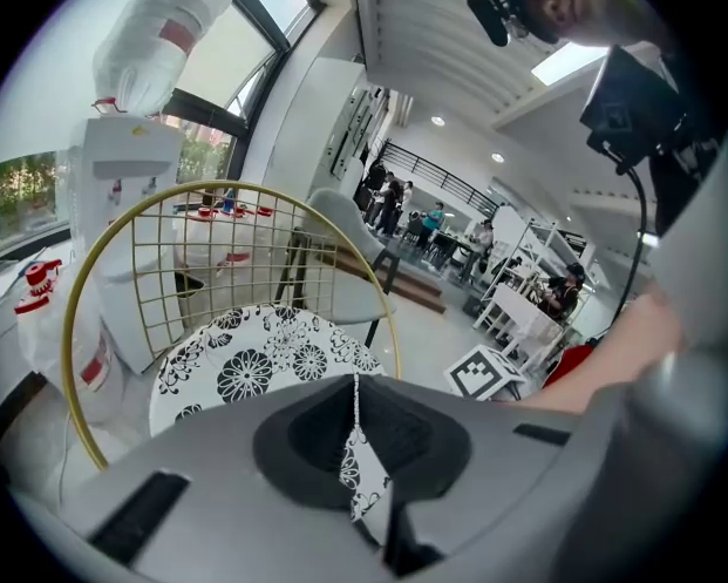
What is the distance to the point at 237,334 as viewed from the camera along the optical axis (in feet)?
0.876

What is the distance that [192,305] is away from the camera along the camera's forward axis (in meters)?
0.633

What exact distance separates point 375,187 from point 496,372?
3138 millimetres

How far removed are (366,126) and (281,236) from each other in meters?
1.608

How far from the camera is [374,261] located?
0.921m

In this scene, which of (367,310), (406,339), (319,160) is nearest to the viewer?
(367,310)

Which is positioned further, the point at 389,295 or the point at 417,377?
the point at 389,295

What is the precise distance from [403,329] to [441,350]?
417 mm

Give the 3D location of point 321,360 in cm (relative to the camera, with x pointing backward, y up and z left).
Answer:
(-35.8, -14.9, 9.0)

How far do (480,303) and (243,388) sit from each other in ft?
11.060

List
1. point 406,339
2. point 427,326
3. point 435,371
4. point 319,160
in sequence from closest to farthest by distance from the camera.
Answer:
point 319,160
point 435,371
point 406,339
point 427,326

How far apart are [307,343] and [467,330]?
242.2 centimetres

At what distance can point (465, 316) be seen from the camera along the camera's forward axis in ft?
8.693

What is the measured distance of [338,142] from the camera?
1191 millimetres

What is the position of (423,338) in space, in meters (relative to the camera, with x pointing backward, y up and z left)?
(-1.599, -0.442, -0.564)

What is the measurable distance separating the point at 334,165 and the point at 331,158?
0.339 ft

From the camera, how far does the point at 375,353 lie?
3.610ft

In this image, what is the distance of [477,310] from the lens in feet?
9.228

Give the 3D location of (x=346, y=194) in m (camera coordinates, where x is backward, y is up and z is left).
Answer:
(-2.018, 1.208, 0.212)

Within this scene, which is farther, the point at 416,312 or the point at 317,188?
the point at 416,312

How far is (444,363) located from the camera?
4.635ft

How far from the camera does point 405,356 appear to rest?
1.294 meters

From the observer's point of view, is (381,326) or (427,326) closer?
(381,326)
